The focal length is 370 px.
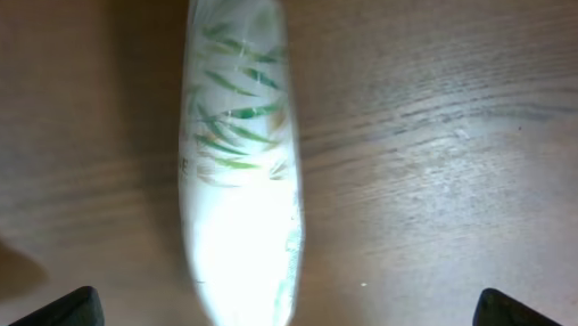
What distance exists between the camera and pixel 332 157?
19.4 cm

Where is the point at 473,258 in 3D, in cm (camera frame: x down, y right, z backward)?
(6.4, 12.4, -24.6)

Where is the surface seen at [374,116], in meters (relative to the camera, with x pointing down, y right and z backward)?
(-0.023, 0.042, -0.184)

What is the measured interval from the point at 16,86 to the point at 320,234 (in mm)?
169

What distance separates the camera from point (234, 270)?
0.500 feet

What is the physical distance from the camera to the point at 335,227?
0.220 meters

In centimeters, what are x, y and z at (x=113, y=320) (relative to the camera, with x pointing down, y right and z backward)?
(10.8, -12.0, -24.6)

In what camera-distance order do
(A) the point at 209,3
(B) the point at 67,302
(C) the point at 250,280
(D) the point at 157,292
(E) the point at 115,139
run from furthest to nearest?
(D) the point at 157,292 > (E) the point at 115,139 > (C) the point at 250,280 > (A) the point at 209,3 > (B) the point at 67,302

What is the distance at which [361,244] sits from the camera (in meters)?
0.229

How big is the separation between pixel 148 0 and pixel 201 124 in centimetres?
5.7

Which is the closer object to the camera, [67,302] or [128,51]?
[67,302]

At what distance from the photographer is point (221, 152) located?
13.6 centimetres

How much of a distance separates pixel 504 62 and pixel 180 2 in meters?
0.148

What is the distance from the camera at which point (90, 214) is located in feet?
0.650

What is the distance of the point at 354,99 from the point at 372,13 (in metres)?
0.039

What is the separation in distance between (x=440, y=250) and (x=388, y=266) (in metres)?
0.035

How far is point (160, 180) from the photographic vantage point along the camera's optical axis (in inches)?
7.53

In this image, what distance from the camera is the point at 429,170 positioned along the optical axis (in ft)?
0.670

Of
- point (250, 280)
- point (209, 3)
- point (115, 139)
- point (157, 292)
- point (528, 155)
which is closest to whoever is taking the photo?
point (209, 3)

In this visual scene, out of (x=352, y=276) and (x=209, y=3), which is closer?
(x=209, y=3)

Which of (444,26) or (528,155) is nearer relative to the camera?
(444,26)

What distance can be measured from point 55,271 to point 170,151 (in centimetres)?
11.4

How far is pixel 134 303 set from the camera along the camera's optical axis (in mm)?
238
